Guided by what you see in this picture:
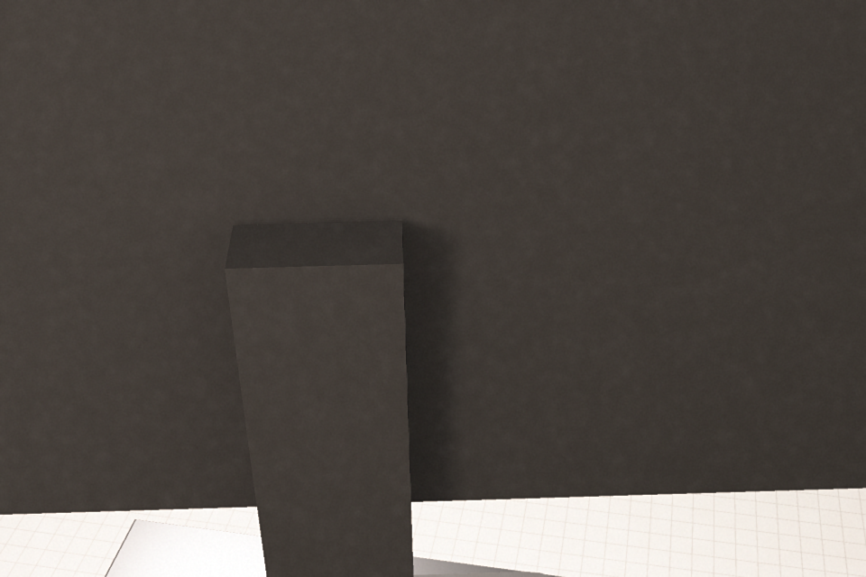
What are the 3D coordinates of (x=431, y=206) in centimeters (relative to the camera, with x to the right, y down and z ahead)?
(0.0, -2.7, 39.9)

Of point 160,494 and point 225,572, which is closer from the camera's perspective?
point 160,494

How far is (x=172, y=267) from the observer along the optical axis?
410 millimetres

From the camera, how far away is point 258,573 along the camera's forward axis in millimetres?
644

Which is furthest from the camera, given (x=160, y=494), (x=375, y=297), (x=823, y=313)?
(x=160, y=494)

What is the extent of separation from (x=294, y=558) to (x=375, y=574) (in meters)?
0.031

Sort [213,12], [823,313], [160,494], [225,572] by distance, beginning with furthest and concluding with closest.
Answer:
[225,572] > [160,494] > [823,313] > [213,12]

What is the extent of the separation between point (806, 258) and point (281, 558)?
0.216 m

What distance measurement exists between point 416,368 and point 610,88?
0.408 ft

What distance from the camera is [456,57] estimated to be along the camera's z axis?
369mm

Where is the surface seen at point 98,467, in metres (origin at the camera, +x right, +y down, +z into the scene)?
(-0.126, 0.067, 0.461)

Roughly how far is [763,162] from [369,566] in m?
0.205

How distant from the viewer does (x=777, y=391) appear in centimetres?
45.0

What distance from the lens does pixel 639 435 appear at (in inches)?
18.11

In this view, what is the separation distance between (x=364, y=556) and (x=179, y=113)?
180 mm

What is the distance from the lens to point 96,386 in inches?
17.27

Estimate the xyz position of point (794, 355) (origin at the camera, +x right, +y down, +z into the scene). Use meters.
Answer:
(0.129, 0.024, 0.440)

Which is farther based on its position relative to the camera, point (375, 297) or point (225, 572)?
point (225, 572)

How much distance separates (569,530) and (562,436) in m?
1.312

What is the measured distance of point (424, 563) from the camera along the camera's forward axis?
0.648 metres

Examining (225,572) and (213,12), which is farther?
(225,572)

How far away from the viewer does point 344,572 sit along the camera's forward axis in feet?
1.509

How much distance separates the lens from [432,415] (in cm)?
45.1
